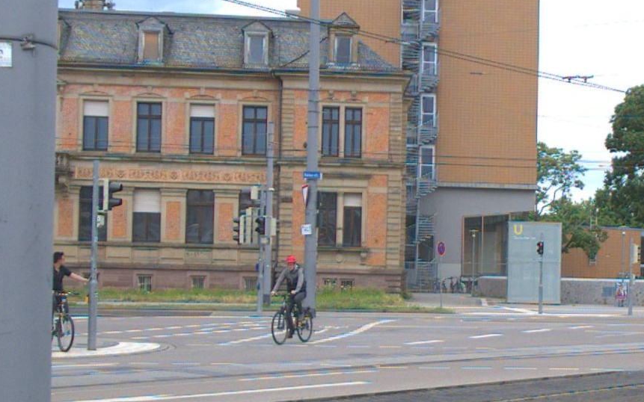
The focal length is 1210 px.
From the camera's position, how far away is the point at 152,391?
1478 cm

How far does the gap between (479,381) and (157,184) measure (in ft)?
154

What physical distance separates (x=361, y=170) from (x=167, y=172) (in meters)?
9.67

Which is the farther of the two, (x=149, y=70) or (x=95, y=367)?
(x=149, y=70)

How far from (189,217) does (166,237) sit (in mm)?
6393

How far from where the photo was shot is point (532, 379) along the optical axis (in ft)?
54.6

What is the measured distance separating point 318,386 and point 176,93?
47264 millimetres

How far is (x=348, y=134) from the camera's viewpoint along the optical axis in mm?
67779

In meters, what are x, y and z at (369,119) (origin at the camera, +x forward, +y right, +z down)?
(60.71, 2.37, -3.88)

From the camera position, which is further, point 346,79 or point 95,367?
point 346,79

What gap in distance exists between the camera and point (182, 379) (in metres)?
16.7

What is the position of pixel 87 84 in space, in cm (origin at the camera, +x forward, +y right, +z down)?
(6160, -1158, -550)

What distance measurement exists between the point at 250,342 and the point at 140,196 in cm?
3496

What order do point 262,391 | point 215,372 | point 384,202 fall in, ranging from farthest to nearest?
point 384,202
point 215,372
point 262,391

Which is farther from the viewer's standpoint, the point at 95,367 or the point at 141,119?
the point at 141,119

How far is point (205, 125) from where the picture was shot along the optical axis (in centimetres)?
6774

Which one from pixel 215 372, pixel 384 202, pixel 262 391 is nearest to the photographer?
pixel 262 391

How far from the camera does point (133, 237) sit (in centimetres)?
6140

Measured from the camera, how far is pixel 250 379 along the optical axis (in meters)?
16.7

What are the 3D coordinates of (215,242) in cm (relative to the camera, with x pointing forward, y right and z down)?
(6119, -532, 198)

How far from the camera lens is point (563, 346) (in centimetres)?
2611

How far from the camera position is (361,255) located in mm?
60322

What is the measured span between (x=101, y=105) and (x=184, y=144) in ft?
14.8
